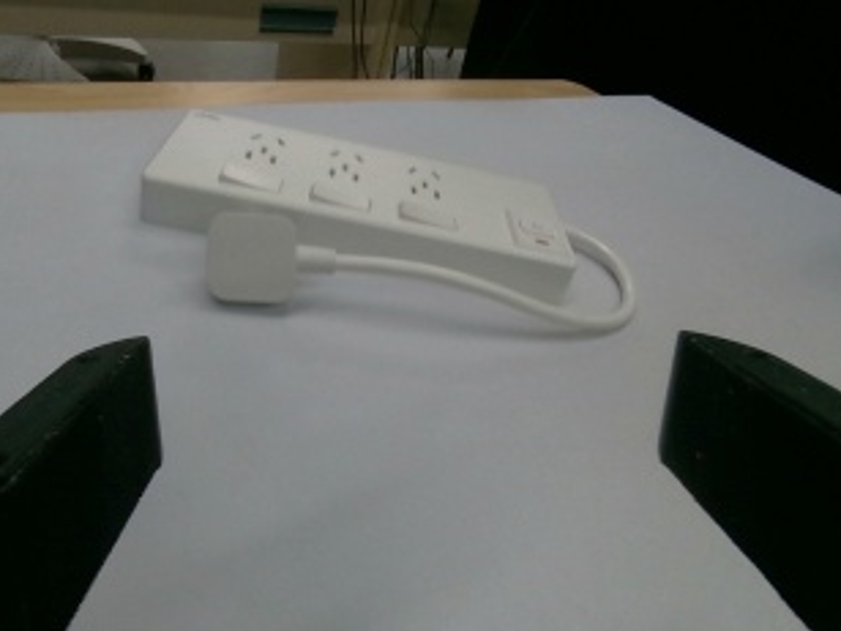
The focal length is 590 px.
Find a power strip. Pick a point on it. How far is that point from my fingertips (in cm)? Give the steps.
Where the fingertips would meet: pixel (398, 367), depth ≈ 11.4 cm
Power strip: pixel (380, 203), depth ≈ 29.6 cm
Forward = object depth − fingertip depth = 29.6 − 11.4 = 18.2 cm
Right of the fingertips ≈ 0.7 cm
Down from the fingertips ≈ -7.0 cm
Straight-line distance = √(forward² + right² + down²) = √(18.2² + 0.7² + (-7.0)²) = 19.5 cm
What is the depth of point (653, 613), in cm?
18.4
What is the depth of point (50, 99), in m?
0.409
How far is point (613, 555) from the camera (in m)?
0.197
